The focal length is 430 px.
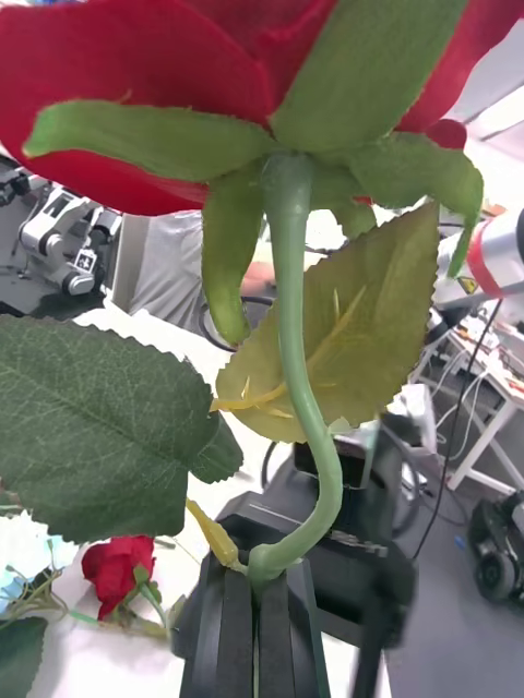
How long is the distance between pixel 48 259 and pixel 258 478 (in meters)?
1.87

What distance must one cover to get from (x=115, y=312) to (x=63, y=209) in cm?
123.0

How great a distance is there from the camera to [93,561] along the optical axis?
1.457ft

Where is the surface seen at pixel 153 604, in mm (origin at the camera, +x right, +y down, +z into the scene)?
(-111, 268, 444)

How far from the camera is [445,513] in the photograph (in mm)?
2409

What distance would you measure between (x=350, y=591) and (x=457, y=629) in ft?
6.21

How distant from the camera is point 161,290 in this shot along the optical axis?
1073 mm

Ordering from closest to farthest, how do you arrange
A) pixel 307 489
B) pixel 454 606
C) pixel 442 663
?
pixel 307 489, pixel 442 663, pixel 454 606

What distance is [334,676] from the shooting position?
489mm

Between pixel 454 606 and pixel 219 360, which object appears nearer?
pixel 219 360

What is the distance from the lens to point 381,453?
0.965 ft

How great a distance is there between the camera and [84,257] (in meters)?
2.07

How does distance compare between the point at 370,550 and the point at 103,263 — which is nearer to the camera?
the point at 370,550

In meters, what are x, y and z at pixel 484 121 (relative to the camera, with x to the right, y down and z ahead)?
(2.346, -2.387, 4.423)

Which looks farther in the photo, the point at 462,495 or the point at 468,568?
the point at 462,495

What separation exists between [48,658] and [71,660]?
2.0cm

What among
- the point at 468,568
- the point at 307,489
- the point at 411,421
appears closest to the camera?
the point at 307,489

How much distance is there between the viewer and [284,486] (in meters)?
0.27

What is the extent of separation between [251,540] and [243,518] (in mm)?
12

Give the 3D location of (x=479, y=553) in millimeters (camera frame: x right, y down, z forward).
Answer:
(1079, 1003, 2076)

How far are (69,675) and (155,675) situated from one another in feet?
0.26

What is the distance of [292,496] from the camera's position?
0.863ft

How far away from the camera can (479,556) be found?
2.05m
